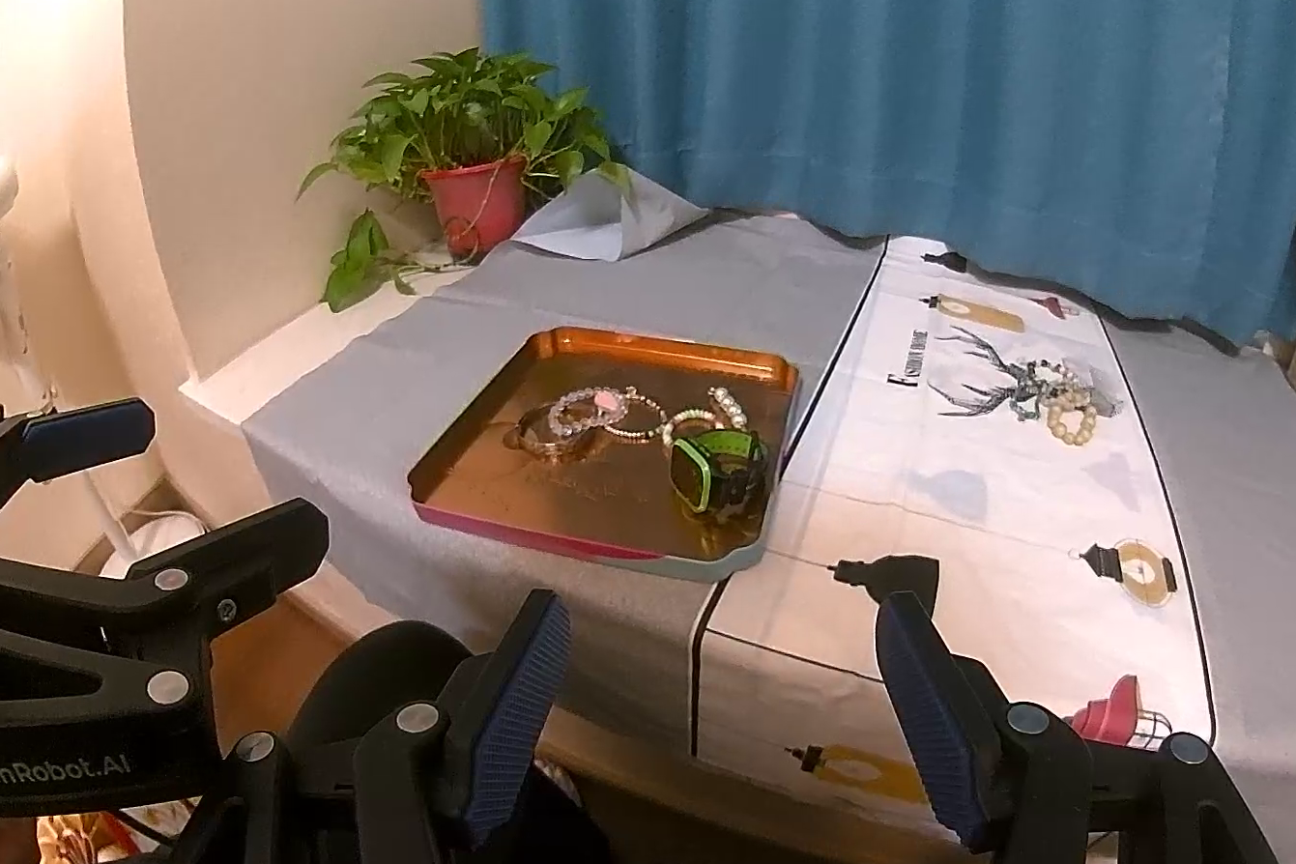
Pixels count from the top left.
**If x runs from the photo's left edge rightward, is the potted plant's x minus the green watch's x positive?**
no

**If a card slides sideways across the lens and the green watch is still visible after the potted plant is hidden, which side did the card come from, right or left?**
left

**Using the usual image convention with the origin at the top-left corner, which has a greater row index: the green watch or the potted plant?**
the green watch

